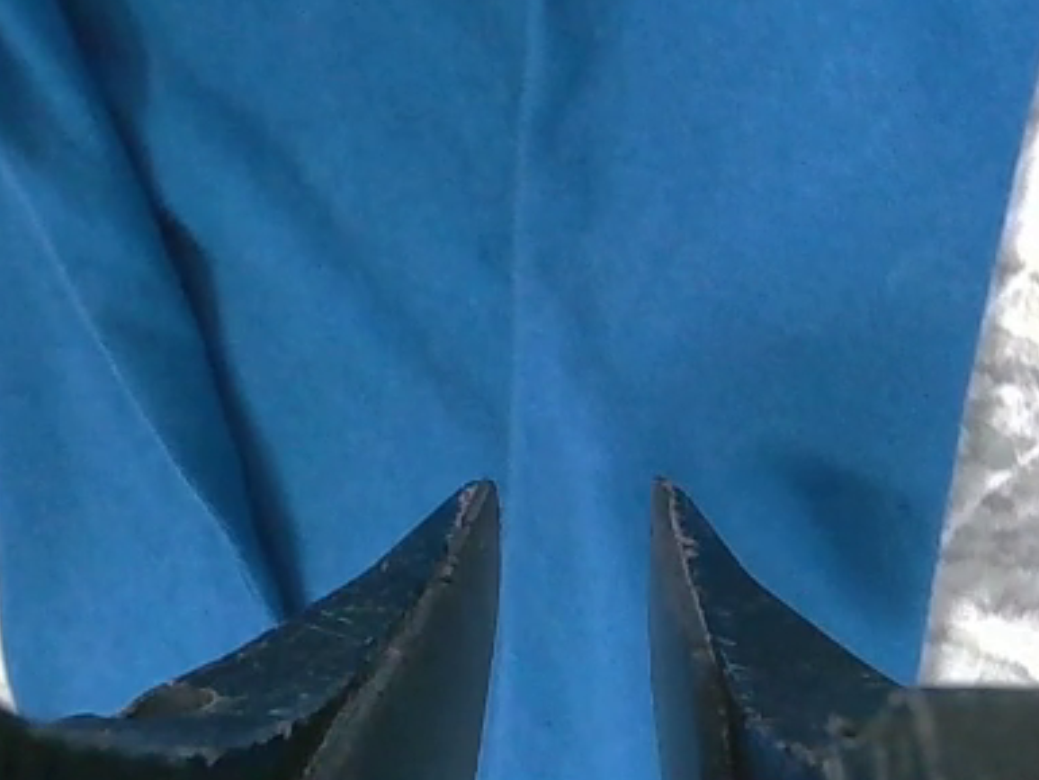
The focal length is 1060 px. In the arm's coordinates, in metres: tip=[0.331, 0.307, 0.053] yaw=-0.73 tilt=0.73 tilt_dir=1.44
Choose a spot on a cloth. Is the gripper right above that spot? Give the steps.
Cloth: pixel (532, 60)
Spot straight below the gripper: (662, 441)
Offset right in the picture ≈ -0.021 m
Offset up in the picture ≈ 0.060 m
Picture right, in the arm's axes = (cos(yaw), sin(yaw)) = (cos(-0.73), sin(-0.73)) = (0.745, -0.667)
Picture up, in the arm's axes = (-sin(yaw), cos(yaw)) = (0.667, 0.745)
Move = offset right * picture right + offset up * picture up = -0.021 * (0.745, -0.667) + 0.060 * (0.667, 0.745) = (0.024, 0.059) m
New position = tip + move = (0.331, 0.307) + (0.024, 0.059) = (0.355, 0.366) m
Distance to move = sqrt(0.024^2 + 0.059^2) = 0.064 m
Lined up (within 0.02 m)? 0.064 >= 0.02, so no
